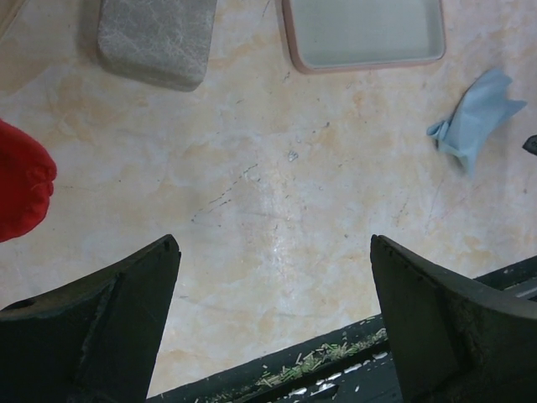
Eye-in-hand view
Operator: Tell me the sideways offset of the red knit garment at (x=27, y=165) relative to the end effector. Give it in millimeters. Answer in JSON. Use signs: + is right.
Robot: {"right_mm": -75}
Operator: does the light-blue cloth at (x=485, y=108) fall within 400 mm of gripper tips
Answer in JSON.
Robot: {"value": true}
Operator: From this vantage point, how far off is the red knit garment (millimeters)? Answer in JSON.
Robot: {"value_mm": 98}
